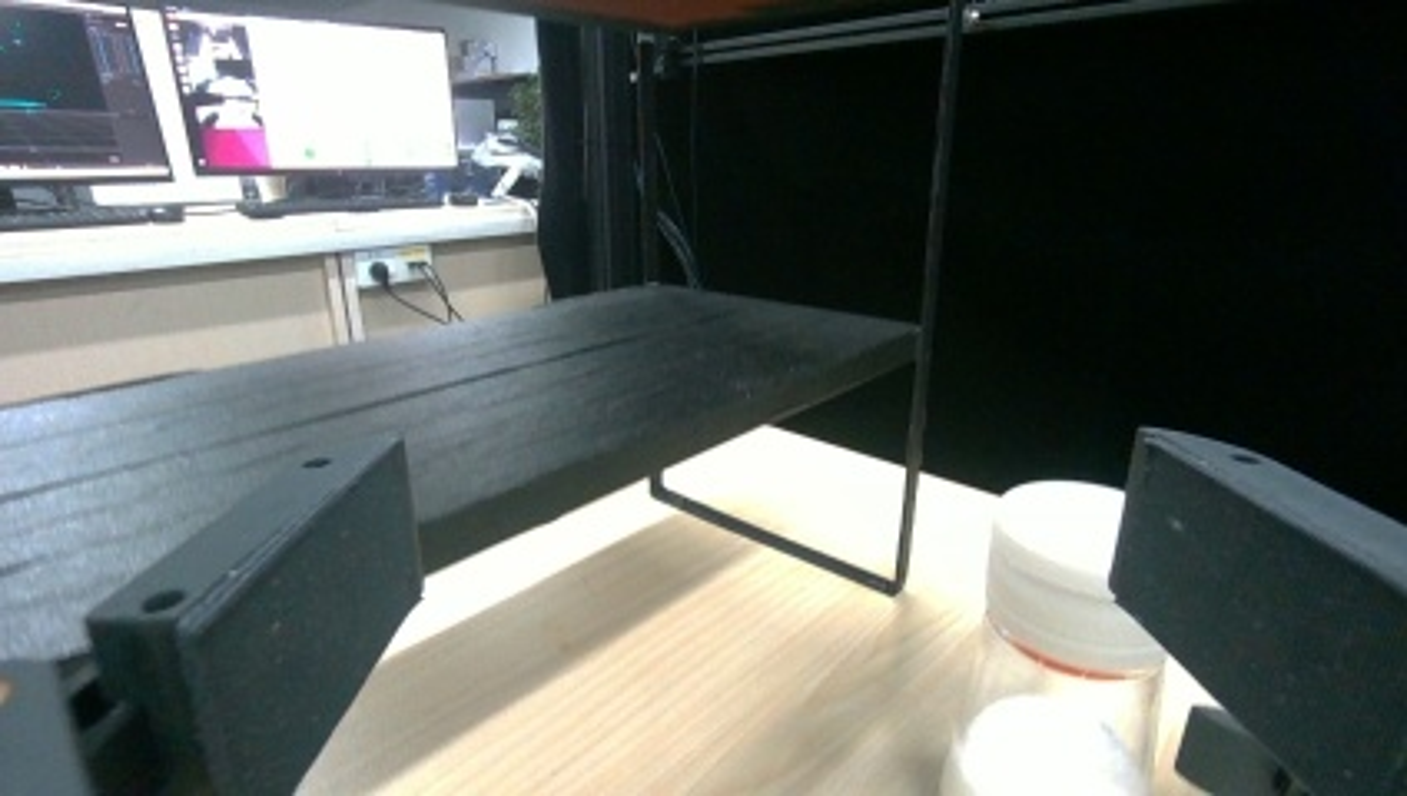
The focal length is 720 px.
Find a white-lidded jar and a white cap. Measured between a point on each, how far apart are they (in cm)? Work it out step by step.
White-lidded jar: pixel (1056, 724), depth ≈ 22.1 cm
White cap: pixel (1053, 608), depth ≈ 20.8 cm
Difference across the image ≈ 4.0 cm
Depth difference = 22.1 - 20.8 = 1.3 cm
Straight-line distance = sqrt(difference across the image^2 + depth difference^2) = sqrt(4.0^2 + 1.3^2) = 4.2 cm
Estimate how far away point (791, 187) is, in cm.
131.8
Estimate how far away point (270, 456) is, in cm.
21.5
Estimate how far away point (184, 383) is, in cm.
28.5
